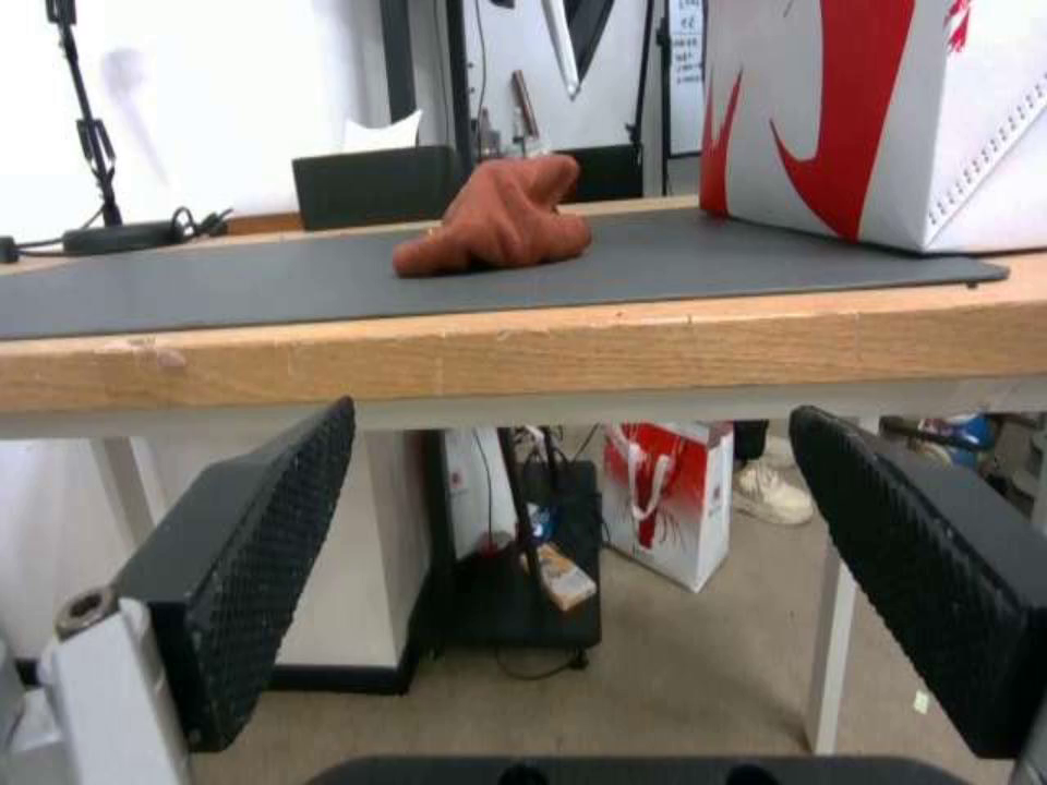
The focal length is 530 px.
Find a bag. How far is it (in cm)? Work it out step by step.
Position in the image: (666, 472)
Edge pixels: (603, 507), (730, 507)
Size in pixels = 730 − 603 = 127 px
Actual size ≈ 32.3 cm
Distance = focal length × actual size / size in pixels = 530 × 32.3 / 127 = 134.8 cm
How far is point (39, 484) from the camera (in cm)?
110.4
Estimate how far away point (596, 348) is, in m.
0.21
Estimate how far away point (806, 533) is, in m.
1.42
